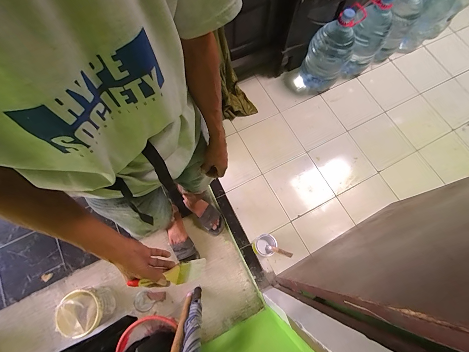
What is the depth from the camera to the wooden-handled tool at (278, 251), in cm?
114.5
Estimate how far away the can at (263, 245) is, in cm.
123.9
